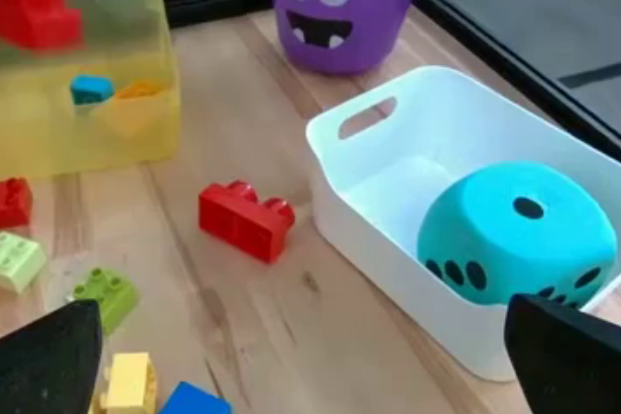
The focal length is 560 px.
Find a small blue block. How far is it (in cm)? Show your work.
Pixel: (90, 90)
Edges: (71, 89), (114, 89)
Size in the image = 114 - 71 = 43 px
Actual size: about 3.6 cm
Depth = focal length * actual size / size in the image = 560 * 3.6 / 43 = 46.9 cm
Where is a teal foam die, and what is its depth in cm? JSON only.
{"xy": [521, 237], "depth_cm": 29.3}
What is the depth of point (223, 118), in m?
0.505
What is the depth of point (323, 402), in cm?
32.4
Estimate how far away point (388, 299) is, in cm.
37.2
